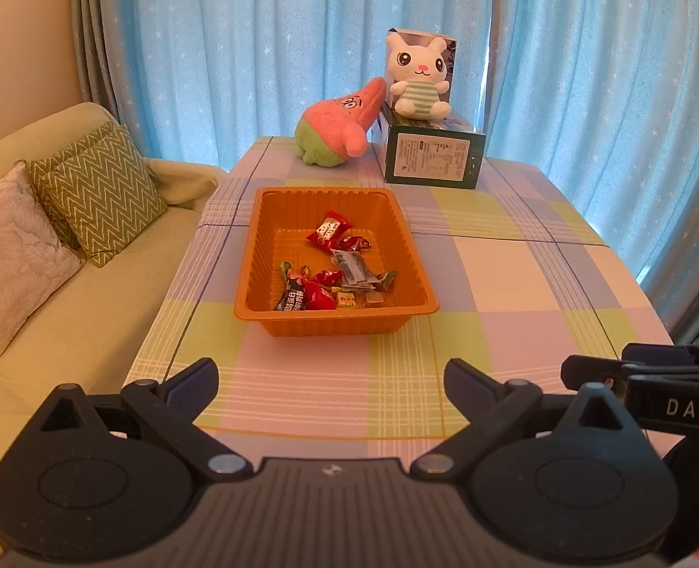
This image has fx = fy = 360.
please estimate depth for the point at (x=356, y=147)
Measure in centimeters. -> It's roughly 68.4 cm from the lens.
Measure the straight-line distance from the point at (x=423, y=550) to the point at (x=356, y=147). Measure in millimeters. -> Approximately 715 mm.
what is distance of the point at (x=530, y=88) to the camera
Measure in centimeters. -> Around 82.3 cm.
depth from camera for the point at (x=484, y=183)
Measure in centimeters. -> Its depth is about 76.3 cm.
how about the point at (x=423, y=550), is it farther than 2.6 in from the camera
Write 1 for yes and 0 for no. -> 0
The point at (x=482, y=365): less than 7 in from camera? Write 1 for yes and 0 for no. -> 0
